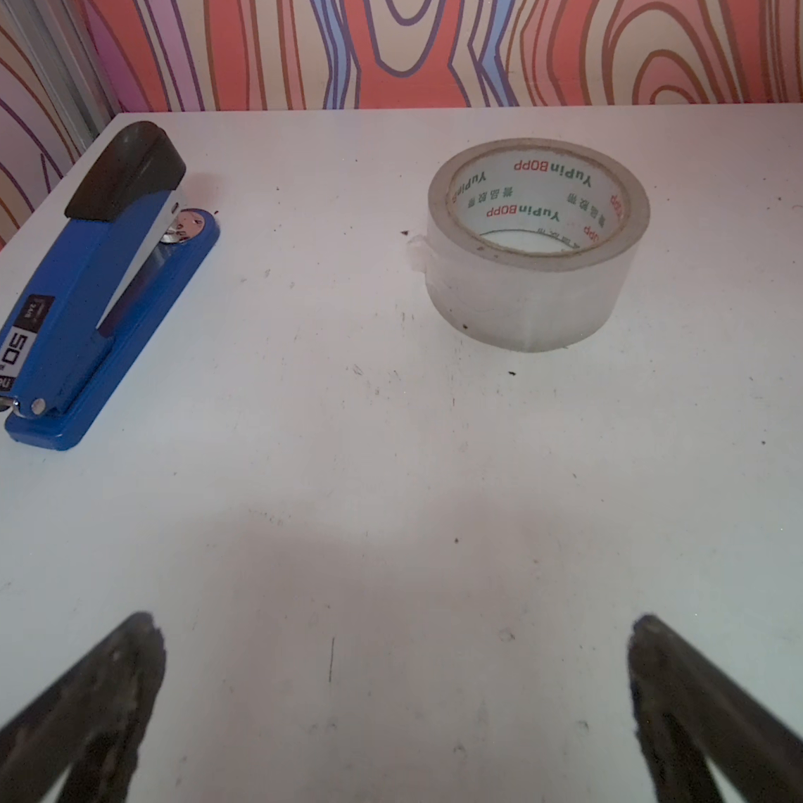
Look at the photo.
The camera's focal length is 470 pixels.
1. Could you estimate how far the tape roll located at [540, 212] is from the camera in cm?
approximately 25.4cm
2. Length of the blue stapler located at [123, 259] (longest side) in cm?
approximately 14.4cm
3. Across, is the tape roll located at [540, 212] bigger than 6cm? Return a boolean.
true
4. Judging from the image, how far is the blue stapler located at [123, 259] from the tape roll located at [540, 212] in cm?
approximately 21.1cm
